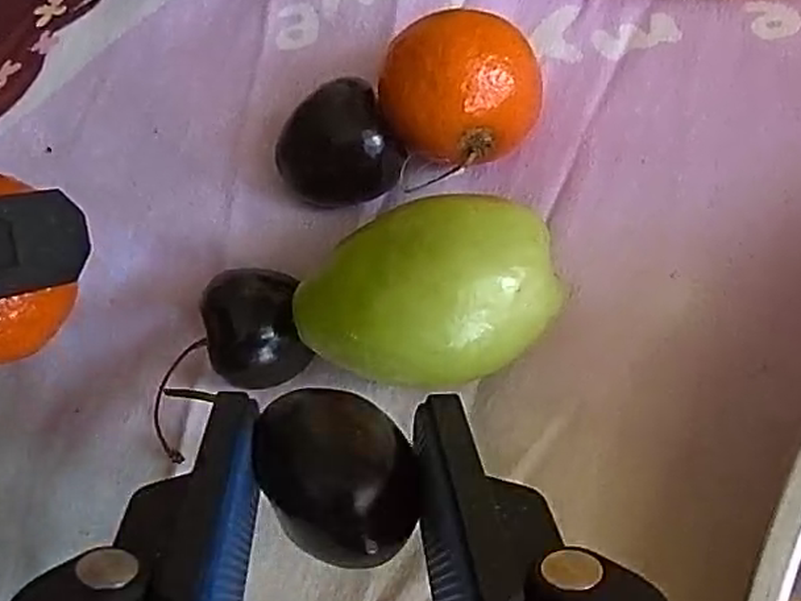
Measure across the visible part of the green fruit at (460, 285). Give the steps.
True size ≈ 5.3 cm
Endpoints: (298, 326), (551, 263)
Apparent size = sqrt((551 - 298)^2 + (326 - 263)^2) = 261 px
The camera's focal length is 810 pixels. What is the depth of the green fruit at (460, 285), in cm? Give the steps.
Distance = focal length * true size / apparent size = 810 * 5.3 / 261 = 16.4 cm
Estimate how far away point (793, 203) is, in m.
0.16
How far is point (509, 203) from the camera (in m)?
0.16
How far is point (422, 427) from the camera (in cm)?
11.4
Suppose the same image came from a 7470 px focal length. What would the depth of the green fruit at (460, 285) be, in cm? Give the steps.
Distance = focal length * true size / apparent size = 7470 * 5.3 / 261 = 151.7 cm
